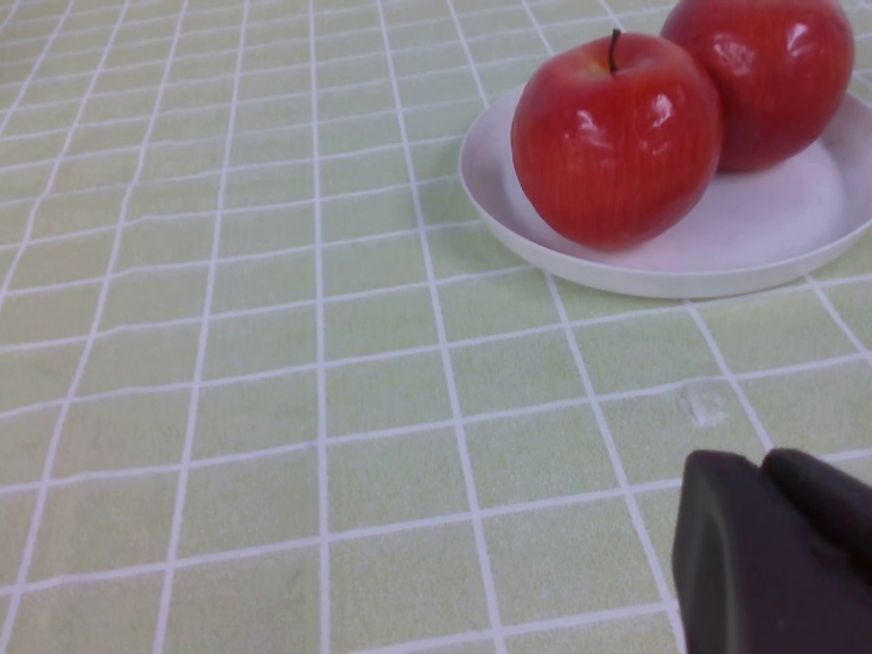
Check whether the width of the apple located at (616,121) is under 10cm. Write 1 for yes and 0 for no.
1
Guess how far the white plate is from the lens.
35.0cm.
